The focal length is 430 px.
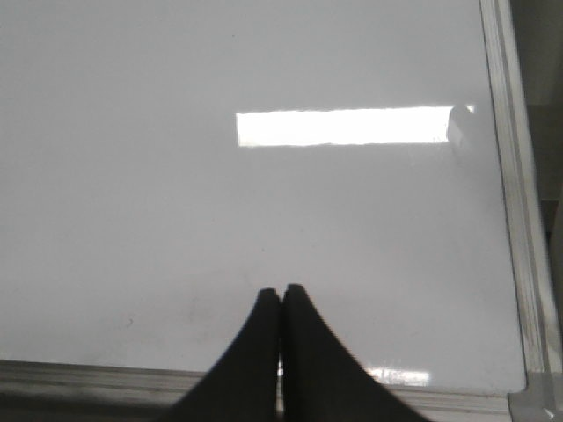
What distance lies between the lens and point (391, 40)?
1.012 ft

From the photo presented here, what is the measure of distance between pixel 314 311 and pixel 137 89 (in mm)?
265

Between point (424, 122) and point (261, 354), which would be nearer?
point (261, 354)

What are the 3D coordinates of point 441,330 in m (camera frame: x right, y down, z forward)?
(0.088, 0.072, 0.244)

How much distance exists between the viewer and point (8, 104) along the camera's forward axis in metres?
0.317

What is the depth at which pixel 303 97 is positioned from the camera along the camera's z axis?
30.0 cm

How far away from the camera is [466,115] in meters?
0.285

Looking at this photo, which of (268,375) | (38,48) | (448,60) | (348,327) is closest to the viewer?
(268,375)

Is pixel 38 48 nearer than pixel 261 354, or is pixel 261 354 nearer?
pixel 261 354

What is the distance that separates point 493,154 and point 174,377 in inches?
9.31

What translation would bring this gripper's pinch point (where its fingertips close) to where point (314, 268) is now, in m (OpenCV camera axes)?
(0.017, 0.009, 0.144)

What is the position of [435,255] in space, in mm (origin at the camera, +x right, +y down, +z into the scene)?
(90, 32, 258)

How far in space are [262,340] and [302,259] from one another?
0.179 metres

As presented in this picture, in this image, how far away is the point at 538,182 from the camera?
0.867 feet

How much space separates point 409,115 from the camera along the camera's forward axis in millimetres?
289

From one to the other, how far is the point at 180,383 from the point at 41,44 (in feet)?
0.890

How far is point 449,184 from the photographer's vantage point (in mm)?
271

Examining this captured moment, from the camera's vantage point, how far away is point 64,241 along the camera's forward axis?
28.0cm

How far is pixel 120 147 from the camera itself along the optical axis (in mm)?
299

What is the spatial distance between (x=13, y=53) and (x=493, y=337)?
0.384 metres

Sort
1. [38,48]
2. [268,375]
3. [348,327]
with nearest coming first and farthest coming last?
[268,375]
[348,327]
[38,48]

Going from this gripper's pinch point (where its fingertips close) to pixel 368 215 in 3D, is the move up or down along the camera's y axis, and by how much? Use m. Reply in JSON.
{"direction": "up", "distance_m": 0.023}

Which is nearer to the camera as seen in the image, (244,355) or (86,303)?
(244,355)

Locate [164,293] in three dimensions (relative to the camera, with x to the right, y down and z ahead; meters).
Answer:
(-0.073, 0.056, 0.264)

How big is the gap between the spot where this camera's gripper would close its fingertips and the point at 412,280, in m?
0.156

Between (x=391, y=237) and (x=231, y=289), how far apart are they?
103 mm

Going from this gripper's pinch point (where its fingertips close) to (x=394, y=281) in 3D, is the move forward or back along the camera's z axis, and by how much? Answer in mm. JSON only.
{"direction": "forward", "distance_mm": 138}
